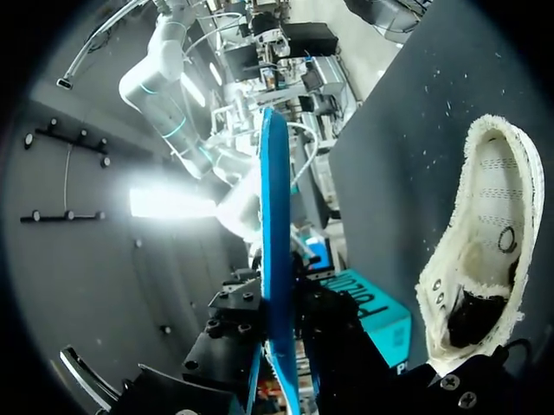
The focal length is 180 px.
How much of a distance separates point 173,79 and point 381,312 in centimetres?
73.3

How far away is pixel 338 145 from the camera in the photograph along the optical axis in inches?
20.00

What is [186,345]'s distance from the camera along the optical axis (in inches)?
92.35

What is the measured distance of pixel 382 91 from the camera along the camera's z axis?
0.209 m

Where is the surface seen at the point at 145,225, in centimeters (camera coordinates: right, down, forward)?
(-215.8, 19.7, 231.0)

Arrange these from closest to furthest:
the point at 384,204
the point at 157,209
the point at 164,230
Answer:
the point at 384,204 → the point at 157,209 → the point at 164,230

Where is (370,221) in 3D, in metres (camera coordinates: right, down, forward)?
(0.210, 0.021, 0.404)

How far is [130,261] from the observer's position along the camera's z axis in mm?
1846

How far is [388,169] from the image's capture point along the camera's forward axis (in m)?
0.275

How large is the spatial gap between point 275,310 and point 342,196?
1.830 ft

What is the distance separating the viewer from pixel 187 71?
3206 millimetres

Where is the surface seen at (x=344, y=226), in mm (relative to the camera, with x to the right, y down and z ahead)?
(225, 51, 632)

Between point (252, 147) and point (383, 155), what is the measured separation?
75.73 inches

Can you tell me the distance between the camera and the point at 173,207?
2.214 meters

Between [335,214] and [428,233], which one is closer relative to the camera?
[428,233]

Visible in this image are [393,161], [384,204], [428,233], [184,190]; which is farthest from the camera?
[184,190]

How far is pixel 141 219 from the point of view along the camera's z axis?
2228mm

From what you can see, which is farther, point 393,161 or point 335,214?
point 335,214

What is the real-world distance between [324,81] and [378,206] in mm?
1696

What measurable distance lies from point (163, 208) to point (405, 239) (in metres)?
2.452

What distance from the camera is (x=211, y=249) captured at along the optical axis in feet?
14.218

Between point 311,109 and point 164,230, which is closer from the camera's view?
point 311,109

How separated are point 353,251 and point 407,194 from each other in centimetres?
38.1
